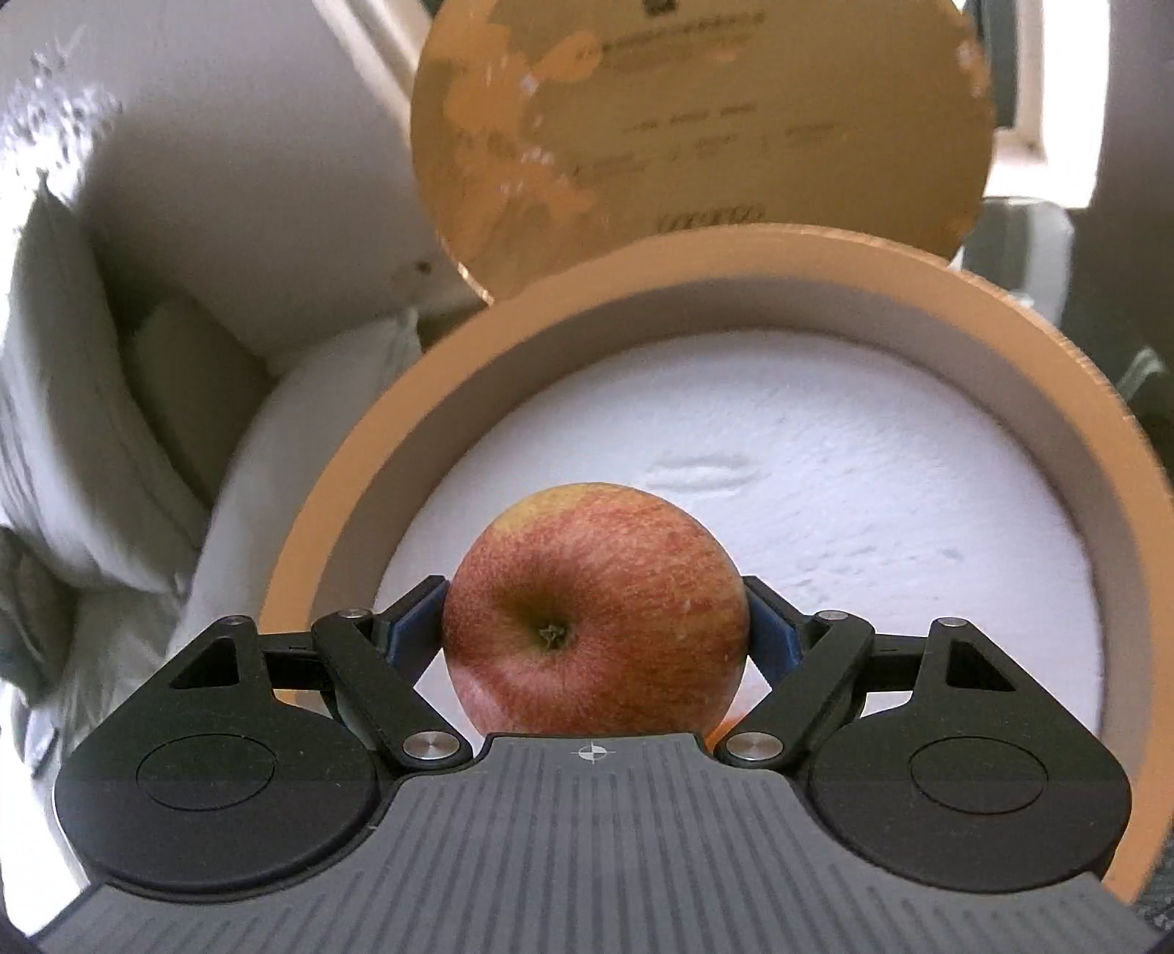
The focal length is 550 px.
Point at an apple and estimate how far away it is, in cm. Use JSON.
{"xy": [596, 610], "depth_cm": 11.0}
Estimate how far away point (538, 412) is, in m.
0.286
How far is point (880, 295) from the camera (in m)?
0.206
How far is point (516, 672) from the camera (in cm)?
11.2
